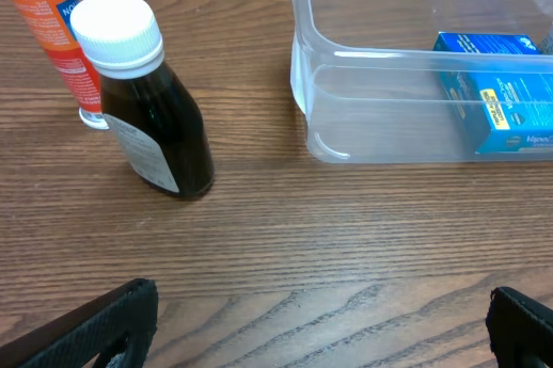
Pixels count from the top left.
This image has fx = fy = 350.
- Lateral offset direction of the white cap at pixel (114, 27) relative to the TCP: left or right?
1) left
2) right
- 1) left
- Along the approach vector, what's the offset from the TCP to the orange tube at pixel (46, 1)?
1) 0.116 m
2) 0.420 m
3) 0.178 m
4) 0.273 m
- 1) 0.116 m
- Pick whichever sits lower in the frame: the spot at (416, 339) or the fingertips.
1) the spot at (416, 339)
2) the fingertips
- 1) the spot at (416, 339)
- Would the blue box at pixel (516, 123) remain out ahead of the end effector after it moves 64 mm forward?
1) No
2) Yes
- 2) Yes
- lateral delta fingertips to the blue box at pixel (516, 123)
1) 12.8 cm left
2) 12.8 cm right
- 2) 12.8 cm right
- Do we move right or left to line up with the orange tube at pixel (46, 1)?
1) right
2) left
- 2) left
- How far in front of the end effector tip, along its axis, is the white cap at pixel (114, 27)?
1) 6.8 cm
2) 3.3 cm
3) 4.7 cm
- 1) 6.8 cm
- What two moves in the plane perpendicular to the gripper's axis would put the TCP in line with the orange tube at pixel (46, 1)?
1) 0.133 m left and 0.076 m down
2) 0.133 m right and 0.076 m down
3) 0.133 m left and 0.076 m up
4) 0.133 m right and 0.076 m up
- 3) 0.133 m left and 0.076 m up
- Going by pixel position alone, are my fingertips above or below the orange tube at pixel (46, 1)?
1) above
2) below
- 2) below
